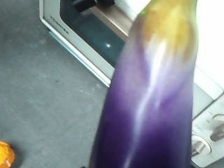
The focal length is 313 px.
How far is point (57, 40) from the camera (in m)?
0.55
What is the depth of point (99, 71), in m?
0.51
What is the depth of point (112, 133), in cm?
9.0
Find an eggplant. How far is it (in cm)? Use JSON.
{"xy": [146, 116], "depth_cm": 8.8}
